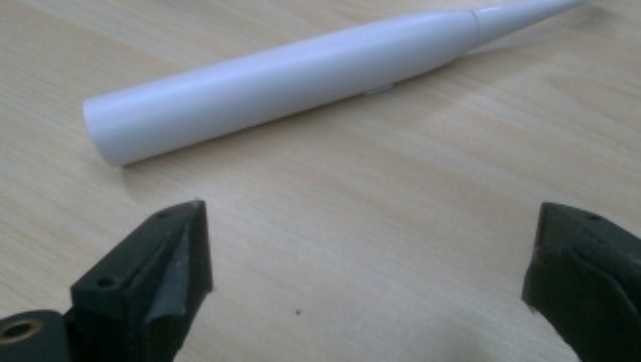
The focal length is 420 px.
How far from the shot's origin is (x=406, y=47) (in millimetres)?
163

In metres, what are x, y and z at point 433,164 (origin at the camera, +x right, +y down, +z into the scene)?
(0.041, -0.006, 0.152)

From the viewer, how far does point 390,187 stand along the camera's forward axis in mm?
149

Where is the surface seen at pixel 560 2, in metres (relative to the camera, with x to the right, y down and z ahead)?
(0.101, -0.075, 0.178)

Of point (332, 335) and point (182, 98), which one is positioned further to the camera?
point (182, 98)

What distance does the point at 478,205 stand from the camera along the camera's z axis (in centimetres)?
14.3

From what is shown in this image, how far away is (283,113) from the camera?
16.2cm

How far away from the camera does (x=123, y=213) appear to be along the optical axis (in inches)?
5.97

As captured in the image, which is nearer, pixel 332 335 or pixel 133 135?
pixel 332 335

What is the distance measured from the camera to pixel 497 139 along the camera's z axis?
156 mm

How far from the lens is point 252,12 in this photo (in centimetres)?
20.2

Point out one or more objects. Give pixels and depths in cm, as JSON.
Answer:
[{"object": "toothbrush", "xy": [308, 78], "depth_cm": 15.8}]

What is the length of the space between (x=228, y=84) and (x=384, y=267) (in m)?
0.08

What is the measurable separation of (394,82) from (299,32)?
54 mm

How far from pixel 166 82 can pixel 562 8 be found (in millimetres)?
164

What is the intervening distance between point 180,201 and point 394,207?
0.249 ft

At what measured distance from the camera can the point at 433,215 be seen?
0.467 feet

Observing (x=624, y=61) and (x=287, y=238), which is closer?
(x=287, y=238)
